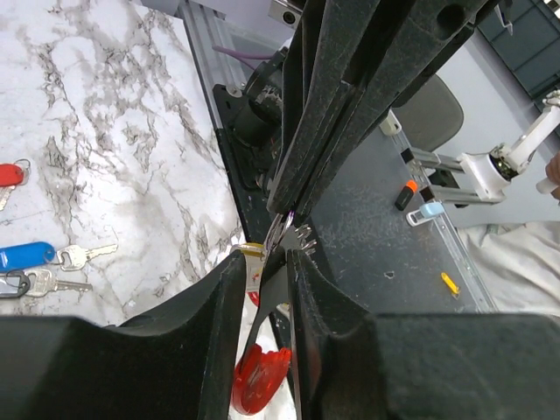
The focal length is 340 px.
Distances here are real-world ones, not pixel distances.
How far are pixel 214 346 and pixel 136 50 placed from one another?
1.777 ft

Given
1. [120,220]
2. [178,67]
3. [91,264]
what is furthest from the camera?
[178,67]

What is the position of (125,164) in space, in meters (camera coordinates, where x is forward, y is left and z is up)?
(0.400, 0.185, 0.059)

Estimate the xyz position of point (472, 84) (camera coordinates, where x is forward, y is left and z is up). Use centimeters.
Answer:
(215.0, -120.1, 82.4)

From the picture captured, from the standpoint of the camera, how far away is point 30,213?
31.7 cm

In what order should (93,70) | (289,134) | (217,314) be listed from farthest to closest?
(93,70)
(289,134)
(217,314)

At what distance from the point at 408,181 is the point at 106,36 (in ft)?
2.082

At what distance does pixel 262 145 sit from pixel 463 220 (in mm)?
804

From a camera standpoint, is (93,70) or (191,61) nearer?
(93,70)

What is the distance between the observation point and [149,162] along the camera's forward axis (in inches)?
16.55

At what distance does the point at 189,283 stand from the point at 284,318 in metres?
0.128

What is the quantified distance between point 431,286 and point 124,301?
21.33 inches

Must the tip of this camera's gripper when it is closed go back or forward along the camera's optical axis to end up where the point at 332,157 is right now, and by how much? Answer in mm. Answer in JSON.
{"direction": "back", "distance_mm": 33}

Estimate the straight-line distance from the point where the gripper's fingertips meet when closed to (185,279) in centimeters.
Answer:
25.1

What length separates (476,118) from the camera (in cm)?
210.7

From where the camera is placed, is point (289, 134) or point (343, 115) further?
point (289, 134)

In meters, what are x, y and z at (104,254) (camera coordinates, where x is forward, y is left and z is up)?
(0.338, 0.177, -0.039)

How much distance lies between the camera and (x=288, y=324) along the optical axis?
423 mm

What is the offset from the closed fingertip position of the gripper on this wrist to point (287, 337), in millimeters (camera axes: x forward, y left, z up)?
(265, -12, -130)

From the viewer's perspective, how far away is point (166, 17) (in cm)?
58.1

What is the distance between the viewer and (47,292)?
29.4 centimetres

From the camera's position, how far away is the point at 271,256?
13.6 cm

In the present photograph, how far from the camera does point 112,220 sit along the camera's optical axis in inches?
14.13

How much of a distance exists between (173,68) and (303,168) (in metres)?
0.493

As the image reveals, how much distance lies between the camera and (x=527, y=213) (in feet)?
5.407

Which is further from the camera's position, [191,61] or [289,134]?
[191,61]

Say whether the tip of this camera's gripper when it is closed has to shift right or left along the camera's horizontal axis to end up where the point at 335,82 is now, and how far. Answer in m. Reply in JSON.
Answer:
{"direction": "right", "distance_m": 0.024}
